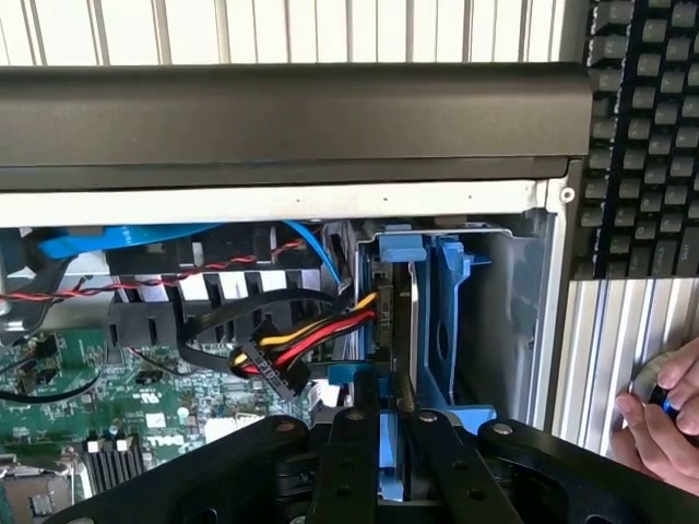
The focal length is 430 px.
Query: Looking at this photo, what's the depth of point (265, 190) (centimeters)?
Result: 13.8 centimeters
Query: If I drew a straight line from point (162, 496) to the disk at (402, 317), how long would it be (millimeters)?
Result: 113 millimeters
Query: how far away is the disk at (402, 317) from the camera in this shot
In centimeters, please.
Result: 17.2 centimeters
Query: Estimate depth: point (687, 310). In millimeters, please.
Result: 356 millimeters
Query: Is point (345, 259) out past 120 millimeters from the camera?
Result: Yes
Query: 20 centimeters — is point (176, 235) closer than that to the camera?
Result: Yes
